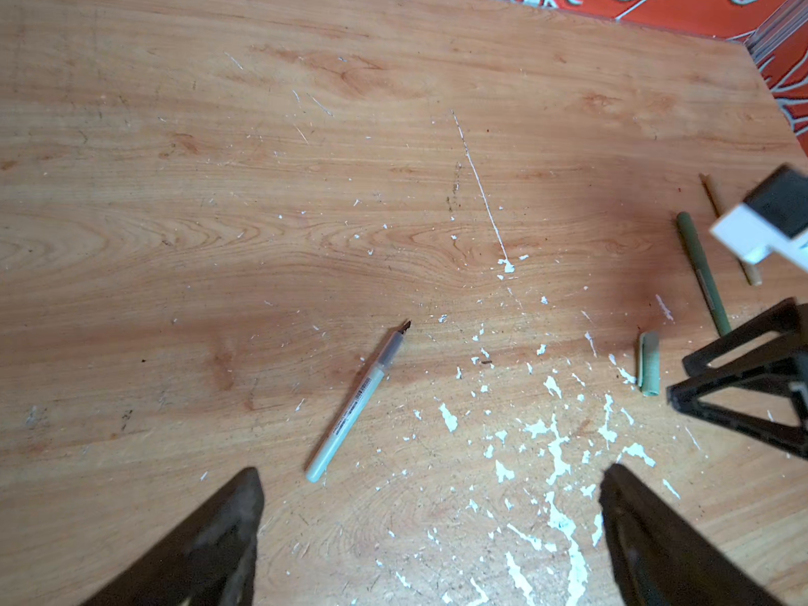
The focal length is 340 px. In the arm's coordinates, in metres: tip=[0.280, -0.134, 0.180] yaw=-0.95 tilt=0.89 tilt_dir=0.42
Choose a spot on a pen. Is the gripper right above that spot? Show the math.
Pen: at (377, 371)
Going straight down, the gripper lands at: (368, 460)
Gap right in the picture ≈ 0.002 m
Gap up in the picture ≈ 0.056 m
Picture right, in the arm's axes = (cos(yaw), sin(yaw)) = (cos(-0.95), sin(-0.95)) = (0.582, -0.813)
Picture up, in the arm's axes = (-sin(yaw), cos(yaw)) = (0.813, 0.582)
Move = gap right * picture right + gap up * picture up = 0.002 * (0.582, -0.813) + 0.056 * (0.813, 0.582) = (0.047, 0.031) m
New position = tip + move = (0.280, -0.134) + (0.047, 0.031) = (0.327, -0.103) m
Length of the move = sqrt(0.047^2 + 0.031^2) = 0.056 m
Lined up (within 0.02 m)? 0.056 >= 0.02, so no
